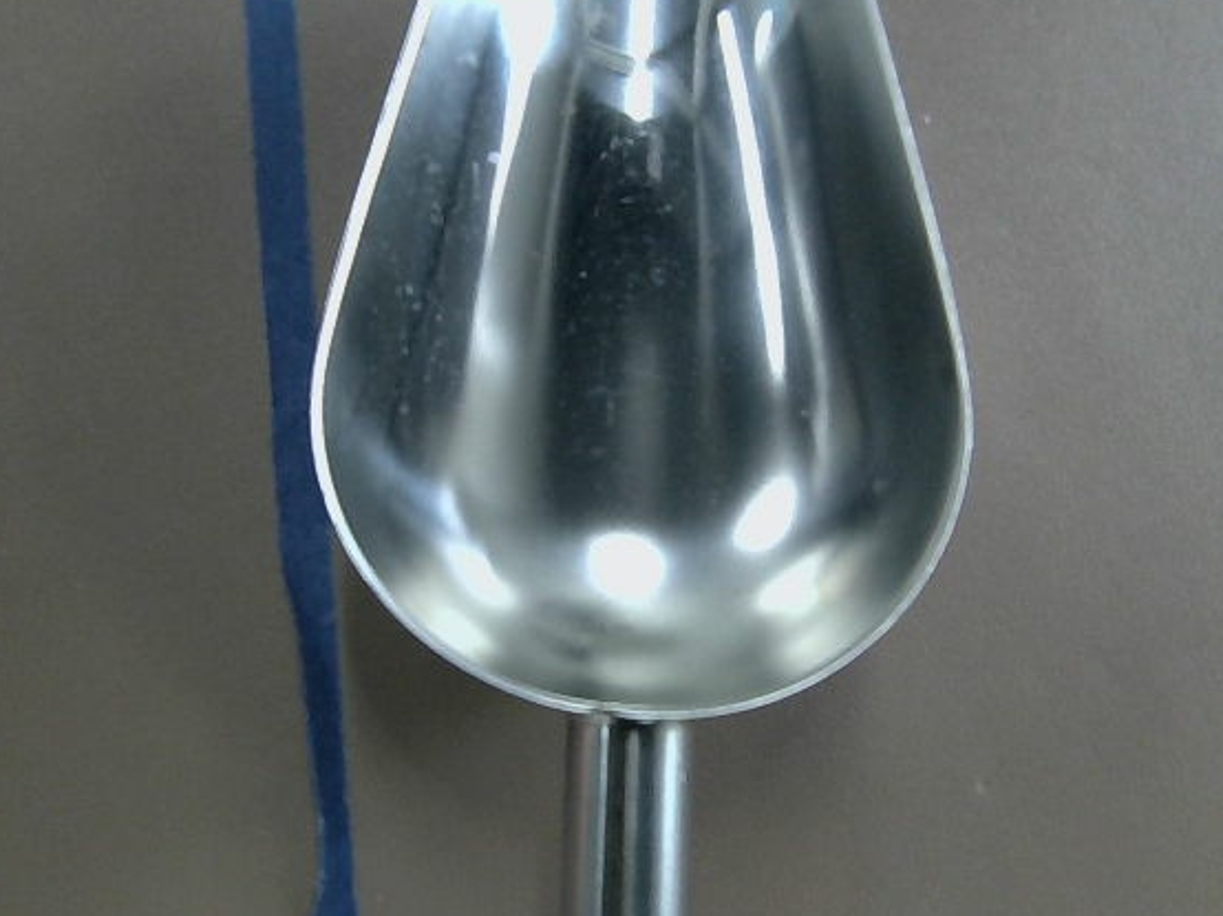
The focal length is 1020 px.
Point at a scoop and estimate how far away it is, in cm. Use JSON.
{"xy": [643, 389], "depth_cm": 18.1}
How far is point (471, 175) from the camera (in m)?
0.182
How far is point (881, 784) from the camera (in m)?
0.193
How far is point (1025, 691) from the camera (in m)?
0.195
